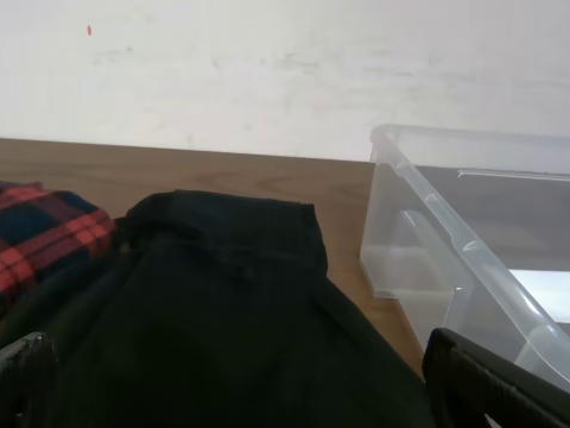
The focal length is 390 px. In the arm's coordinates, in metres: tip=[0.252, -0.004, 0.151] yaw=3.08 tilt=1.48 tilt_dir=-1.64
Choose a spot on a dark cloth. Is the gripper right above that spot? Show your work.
Dark cloth: pixel (209, 332)
Where the gripper would land: below the picture
Gap right in the picture ≈ -0.004 m
Gap up in the picture ≈ 0.117 m
Picture right, in the arm's axes = (cos(yaw), sin(yaw)) = (cos(3.08), sin(3.08)) = (-0.998, 0.062)
Picture up, in the arm's axes = (-sin(yaw), cos(yaw)) = (-0.062, -0.998)
Move = gap right × picture right + gap up × picture up = -0.004 × (-0.998, 0.062) + 0.117 × (-0.062, -0.998) = (-0.003, -0.117) m
Target = tip + move = (0.252, -0.004) + (-0.003, -0.117) = (0.249, -0.121) m
Length of the move = √((-0.003)² + (-0.117)²) = 0.117 m
Lined up (within 0.02 m)? 0.117 ≥ 0.02, so no
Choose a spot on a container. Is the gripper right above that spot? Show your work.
Container: pixel (533, 178)
Where the gripper would land: below the picture
Gap right in the picture ≈ 0.302 m
Gap up in the picture ≈ 0.278 m
Picture right, in the arm's axes = (cos(yaw), sin(yaw)) = (cos(3.08), sin(3.08)) = (-0.998, 0.062)
Picture up, in the arm's axes = (-sin(yaw), cos(yaw)) = (-0.062, -0.998)
Move = gap right × picture right + gap up × picture up = 0.302 × (-0.998, 0.062) + 0.278 × (-0.062, -0.998) = (-0.319, -0.259) m
Target = tip + move = (0.252, -0.004) + (-0.319, -0.259) = (-0.067, -0.263) m
Length of the move = √((-0.319)² + (-0.259)²) = 0.411 m
Lined up (within 0.02 m)? 0.411 ≥ 0.02, so no
